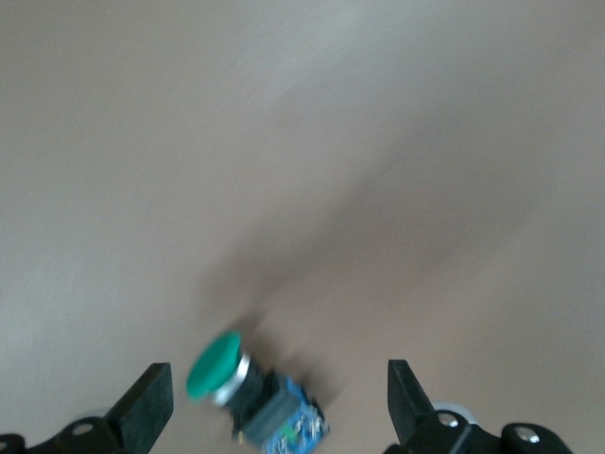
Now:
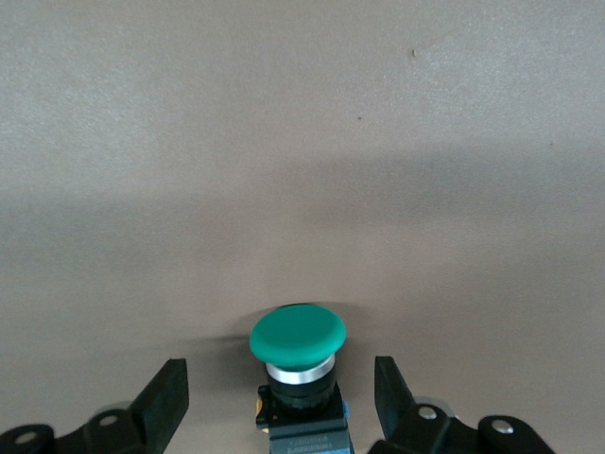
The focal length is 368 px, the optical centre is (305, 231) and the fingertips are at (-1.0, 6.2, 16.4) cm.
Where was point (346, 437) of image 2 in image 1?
[296, 397]
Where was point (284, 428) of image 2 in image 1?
[251, 422]
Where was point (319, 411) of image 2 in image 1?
[265, 395]
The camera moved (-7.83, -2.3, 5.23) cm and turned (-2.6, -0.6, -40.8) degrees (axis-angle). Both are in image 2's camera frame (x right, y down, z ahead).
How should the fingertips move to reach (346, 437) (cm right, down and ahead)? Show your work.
Match in image 1: (296, 397)
Lens distortion: small
Corrected for the turn = (296, 397) rotated by (2.6, 0.6, 40.8) degrees = (201, 335)
Shift in x = 201 - 346 = -145 px
Pixels from centre = 201 - 305 = -104 px
Depth = (focal length × move right - pixels from centre × move ahead) / shift = (368 × (-7.83) - (-104) × 5.23) / (-145) = (-2881.44 - (-543.92)) / (-145) = -2337.52 / (-145) = 16.1 cm
Right of the camera = (x - centre x) × depth / focal length = (346 - 305) × 16.1 / 368 = 1.8 cm
Down from the camera = (y - centre y) × depth / focal length = (437 - 231) × 16.1 / 368 = 9.0 cm
From the fingertips = (right, down, depth) - fingertips = (1.8, 9.0, 16.1) - (-1.0, 6.2, 16.4) = (2.8, 2.8, -0.3) cm
Would the fingertips close on that exact spot? no
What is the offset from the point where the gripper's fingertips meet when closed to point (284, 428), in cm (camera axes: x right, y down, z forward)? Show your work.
Match in image 1: (251, 422)
Lens distortion: small
Corrected for the turn = (251, 422) rotated by (2.6, 0.6, 40.8) degrees = (152, 324)
Shift in x = 152 - 284 = -132 px
Pixels from centre = 152 - 305 = -153 px
Depth = (focal length × move right - pixels from centre × move ahead) / shift = (368 × (-7.83) - (-153) × 5.23) / (-132) = (-2881.44 - (-800.19)) / (-132) = -2081.25 / (-132) = 15.8 cm
Right of the camera = (x - centre x) × depth / focal length = (284 - 305) × 15.8 / 368 = -0.9 cm
Down from the camera = (y - centre y) × depth / focal length = (428 - 231) × 15.8 / 368 = 8.5 cm
From the fingertips = (right, down, depth) - fingertips = (-0.9, 8.5, 15.8) - (-1.0, 6.2, 16.4) = (0.1, 2.3, -0.6) cm
Would the fingertips close on that exact spot? no
